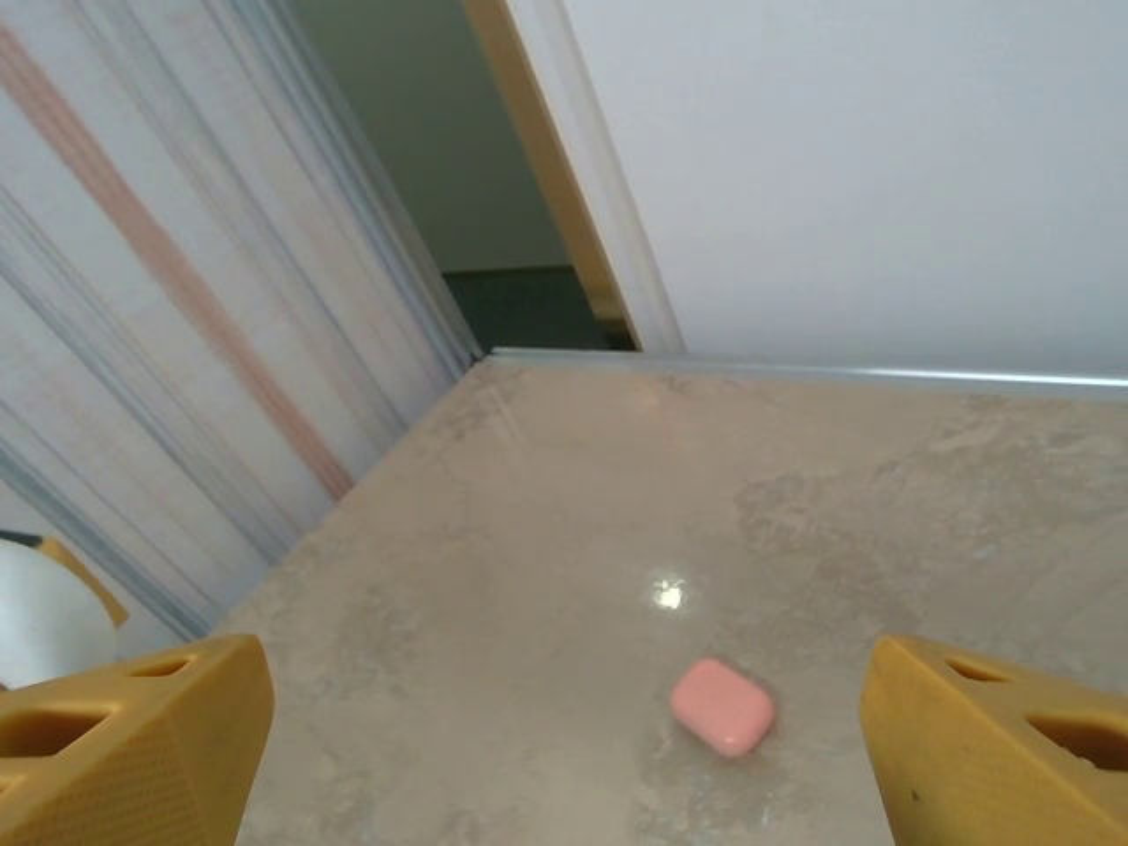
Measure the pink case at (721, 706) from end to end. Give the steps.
Actual size ≈ 5.6 cm
Edge pixels: (685, 677), (760, 737)
Apparent size = sqrt((760 - 685)^2 + (737 - 677)^2) = 96 px
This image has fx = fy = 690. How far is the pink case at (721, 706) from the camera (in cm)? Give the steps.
Depth = focal length * actual size / apparent size = 690 * 5.6 / 96 = 40.2 cm
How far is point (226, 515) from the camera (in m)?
0.763
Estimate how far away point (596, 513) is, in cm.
60.8
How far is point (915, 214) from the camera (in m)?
0.580
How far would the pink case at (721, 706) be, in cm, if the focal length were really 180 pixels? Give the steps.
Depth = focal length * actual size / apparent size = 180 * 5.6 / 96 = 10.5 cm
